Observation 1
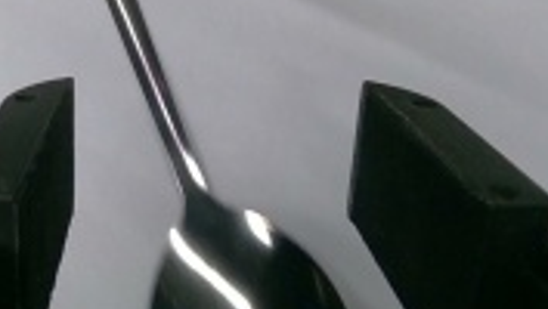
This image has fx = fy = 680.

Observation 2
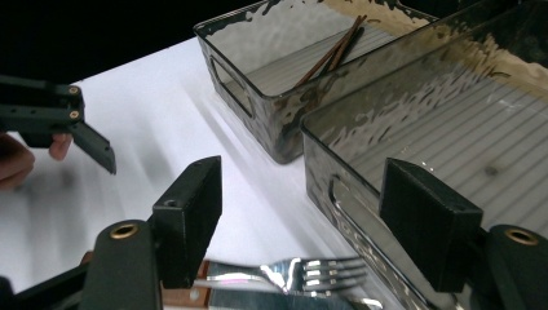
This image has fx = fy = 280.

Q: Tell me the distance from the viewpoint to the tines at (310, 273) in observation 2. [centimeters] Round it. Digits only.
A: 19
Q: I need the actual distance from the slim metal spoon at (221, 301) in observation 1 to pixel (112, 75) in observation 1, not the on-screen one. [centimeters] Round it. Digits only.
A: 7
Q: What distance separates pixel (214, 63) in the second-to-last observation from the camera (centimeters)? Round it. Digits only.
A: 16
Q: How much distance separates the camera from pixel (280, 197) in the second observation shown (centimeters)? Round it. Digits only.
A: 23
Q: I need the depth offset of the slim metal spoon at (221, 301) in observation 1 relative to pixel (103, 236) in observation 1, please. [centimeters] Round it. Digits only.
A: -3
